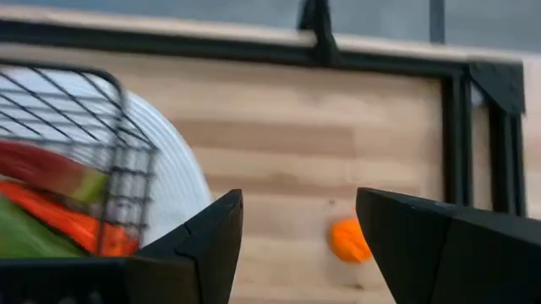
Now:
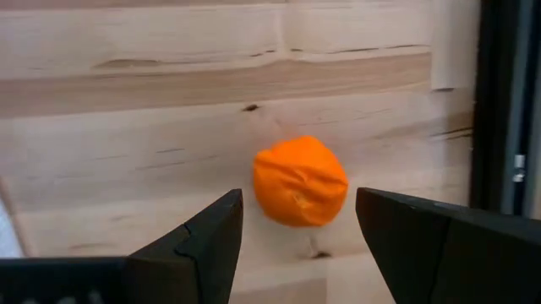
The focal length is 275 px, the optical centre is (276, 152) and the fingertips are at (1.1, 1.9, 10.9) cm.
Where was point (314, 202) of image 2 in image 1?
[359, 249]
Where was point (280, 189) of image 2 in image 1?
[345, 241]
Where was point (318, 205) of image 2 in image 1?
[360, 251]
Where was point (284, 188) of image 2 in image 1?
[347, 241]
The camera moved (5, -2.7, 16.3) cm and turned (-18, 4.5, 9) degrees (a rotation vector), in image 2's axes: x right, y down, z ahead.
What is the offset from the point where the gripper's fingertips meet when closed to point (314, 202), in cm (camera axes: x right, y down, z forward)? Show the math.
Match in image 1: (359, 249)
Lens distortion: small
Without the rotation = (359, 249) rotated by (18, -4.5, -9) degrees = (339, 147)
Parallax in y = 147 − 202 = -55 px
Pixels from centre = 147 − 152 = -5 px
Depth = (focal length × move down − pixels from centre × move ahead) ÷ parallax = (275 × (-2.7) − (-5) × 16.3) ÷ (-55) = (-742.5 − (-81.5)) ÷ (-55) = -661 ÷ (-55) = 12.0 cm
Right of the camera = (x − centre x) × depth ÷ focal length = (314 − 276) × 12.0 ÷ 275 = 1.7 cm
Down from the camera = (y − centre y) × depth ÷ focal length = (202 − 152) × 12.0 ÷ 275 = 2.2 cm
Offset = (right, down, depth) − fingertips = (1.7, 2.2, 12.0) − (1.1, 1.9, 10.9) = (0.6, 0.3, 1.1) cm
Between the fingers? maybe
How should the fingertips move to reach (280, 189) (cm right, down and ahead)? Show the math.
Match in image 1: (345, 241)
Lens distortion: small
Without the rotation = (345, 241) rotated by (18, -4.5, -9) degrees = (326, 142)
Parallax in y = 142 − 189 = -47 px
Pixels from centre = 142 − 152 = -10 px
Depth = (focal length × move down − pixels from centre × move ahead) ÷ parallax = (275 × (-2.7) − (-10) × 16.3) ÷ (-47) = (-742.5 − (-163)) ÷ (-47) = -579.5 ÷ (-47) = 12.3 cm
Right of the camera = (x − centre x) × depth ÷ focal length = (280 − 276) × 12.3 ÷ 275 = 0.2 cm
Down from the camera = (y − centre y) × depth ÷ focal length = (189 − 152) × 12.3 ÷ 275 = 1.7 cm
Offset = (right, down, depth) − fingertips = (0.2, 1.7, 12.3) − (1.1, 1.9, 10.9) = (-0.9, -0.2, 1.4) cm
Between the fingers? maybe
